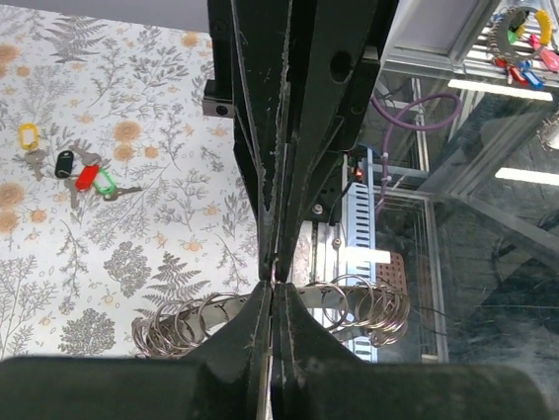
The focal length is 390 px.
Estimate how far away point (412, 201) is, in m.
0.57
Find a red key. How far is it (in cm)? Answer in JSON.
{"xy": [85, 180], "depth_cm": 52.5}
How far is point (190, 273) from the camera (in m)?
0.49
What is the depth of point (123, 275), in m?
0.48
